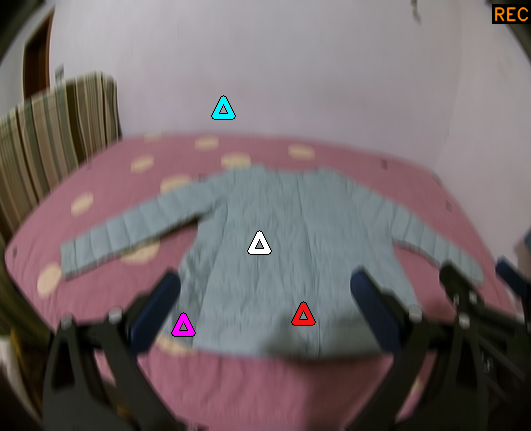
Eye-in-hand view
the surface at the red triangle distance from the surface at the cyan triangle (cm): 92.1
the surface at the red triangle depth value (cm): 28.0
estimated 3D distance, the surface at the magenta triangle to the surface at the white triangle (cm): 20.9
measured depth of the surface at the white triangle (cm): 39.7
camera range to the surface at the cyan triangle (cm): 86.1
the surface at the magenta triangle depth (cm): 25.6
